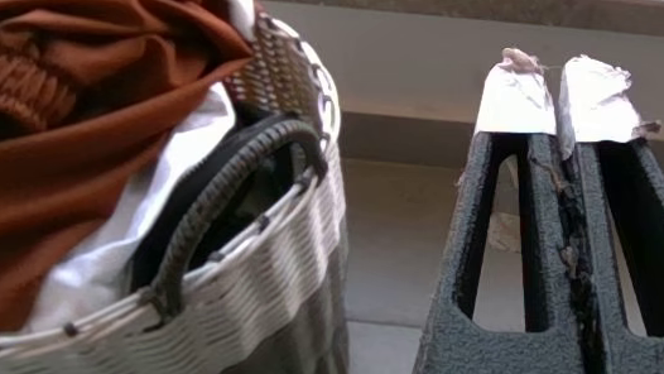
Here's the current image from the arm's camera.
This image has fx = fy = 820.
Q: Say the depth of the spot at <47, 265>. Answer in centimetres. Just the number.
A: 52.4
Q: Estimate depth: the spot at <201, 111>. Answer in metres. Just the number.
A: 0.598
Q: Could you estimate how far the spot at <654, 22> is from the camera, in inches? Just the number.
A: 32.4
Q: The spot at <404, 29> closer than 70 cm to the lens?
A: nope
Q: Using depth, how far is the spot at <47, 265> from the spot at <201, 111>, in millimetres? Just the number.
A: 144
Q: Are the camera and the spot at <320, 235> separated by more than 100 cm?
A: nope
